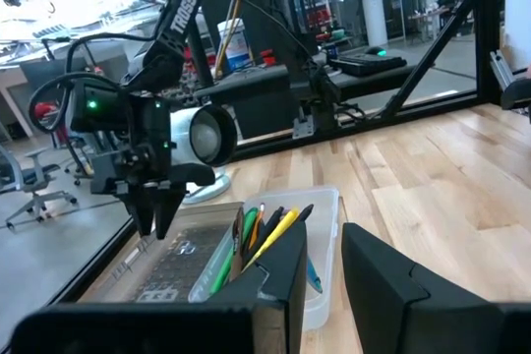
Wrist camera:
Current distance from fingertips to the green pen at pixel x=251, y=215 in centimetres? Reply in plain English.
Around 30.3 cm, I'd say.
